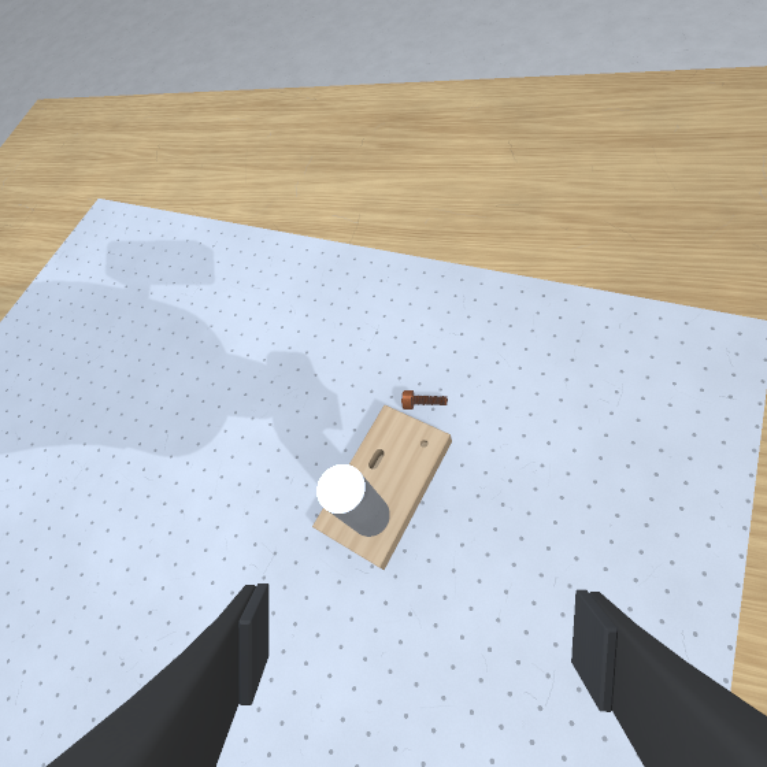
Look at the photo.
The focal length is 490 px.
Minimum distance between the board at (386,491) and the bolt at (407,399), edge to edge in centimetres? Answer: 0.4 cm.
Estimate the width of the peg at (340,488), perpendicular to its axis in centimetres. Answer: 2.1 cm.
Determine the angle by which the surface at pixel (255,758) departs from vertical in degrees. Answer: 90 degrees.
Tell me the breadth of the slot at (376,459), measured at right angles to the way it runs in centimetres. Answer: 0.6 cm.
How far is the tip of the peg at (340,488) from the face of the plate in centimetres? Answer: 5.5 cm.
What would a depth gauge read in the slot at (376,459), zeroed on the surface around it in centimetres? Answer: 1.0 cm.
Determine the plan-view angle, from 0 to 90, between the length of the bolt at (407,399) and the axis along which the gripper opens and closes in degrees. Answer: 6 degrees.
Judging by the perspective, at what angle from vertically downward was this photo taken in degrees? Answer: 29 degrees.
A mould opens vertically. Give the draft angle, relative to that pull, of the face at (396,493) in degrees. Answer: 90 degrees.
